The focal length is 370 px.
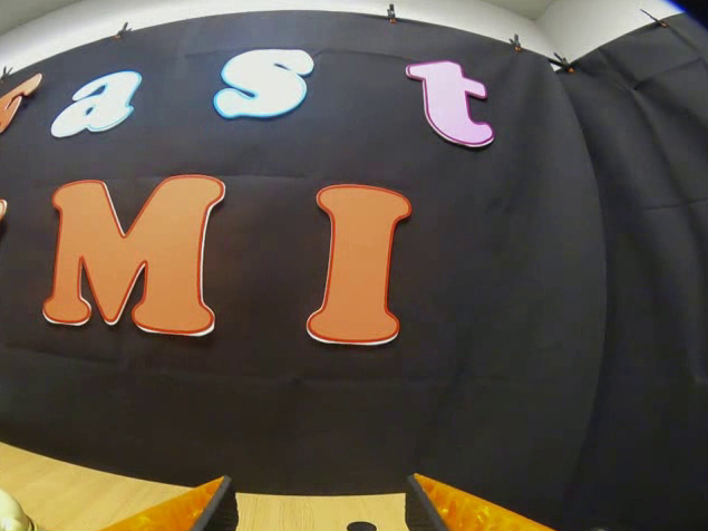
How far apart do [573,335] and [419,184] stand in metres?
0.477

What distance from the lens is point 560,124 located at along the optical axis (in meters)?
0.728

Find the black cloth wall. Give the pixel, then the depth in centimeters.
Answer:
(291, 404), 58.2 centimeters

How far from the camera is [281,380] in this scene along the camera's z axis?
58.1cm

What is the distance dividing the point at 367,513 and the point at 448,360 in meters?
0.382

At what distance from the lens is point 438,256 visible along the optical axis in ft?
2.158

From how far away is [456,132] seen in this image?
70.0 centimetres

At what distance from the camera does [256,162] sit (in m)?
0.623

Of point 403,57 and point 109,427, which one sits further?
point 403,57

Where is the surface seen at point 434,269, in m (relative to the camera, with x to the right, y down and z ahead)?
(0.148, 0.005, 0.653)

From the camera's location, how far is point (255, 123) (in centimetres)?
63.8

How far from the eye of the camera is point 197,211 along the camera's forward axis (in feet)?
1.912

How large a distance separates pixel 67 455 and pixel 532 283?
1.097 meters

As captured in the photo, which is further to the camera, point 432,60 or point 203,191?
point 432,60

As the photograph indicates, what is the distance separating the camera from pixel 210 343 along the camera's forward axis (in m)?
0.563

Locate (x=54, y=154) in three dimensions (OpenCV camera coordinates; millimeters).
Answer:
(-649, -328, 562)

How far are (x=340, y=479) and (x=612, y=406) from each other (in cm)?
62.6
